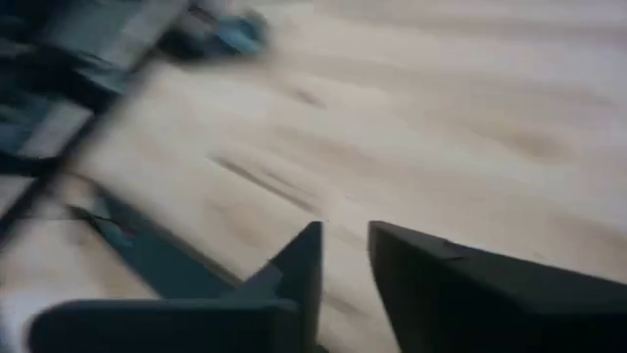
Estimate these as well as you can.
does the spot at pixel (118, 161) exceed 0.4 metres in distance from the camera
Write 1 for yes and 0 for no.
1
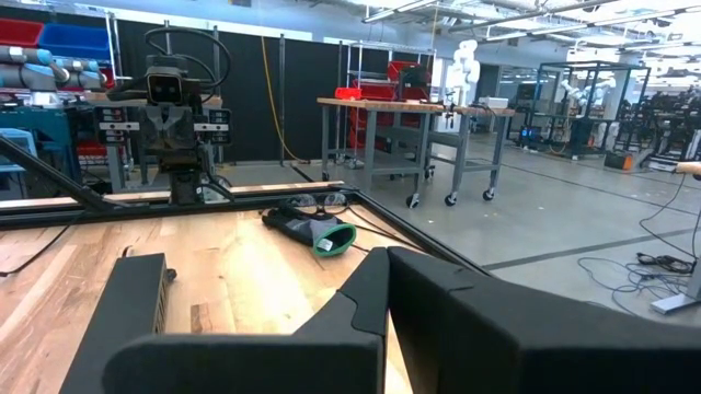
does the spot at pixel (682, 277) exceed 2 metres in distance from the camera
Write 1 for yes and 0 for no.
1
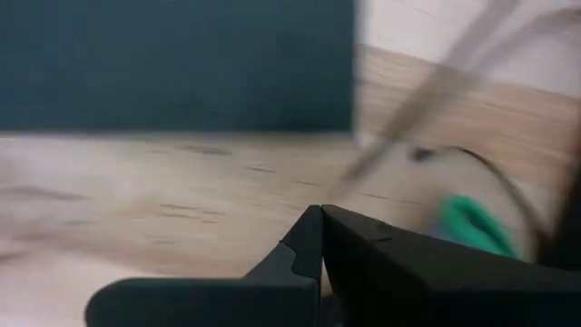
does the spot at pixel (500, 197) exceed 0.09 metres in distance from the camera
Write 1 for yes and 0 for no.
1
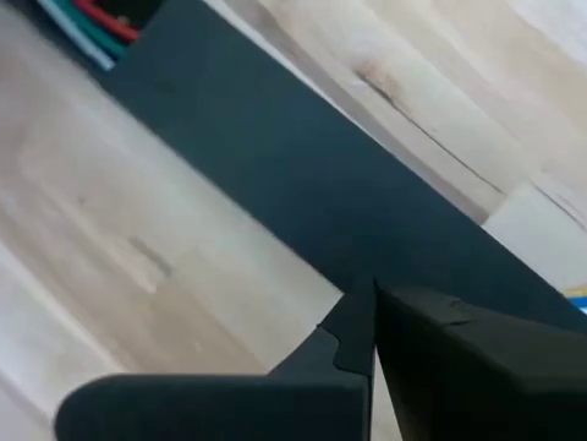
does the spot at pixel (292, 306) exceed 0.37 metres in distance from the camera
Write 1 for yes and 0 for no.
0
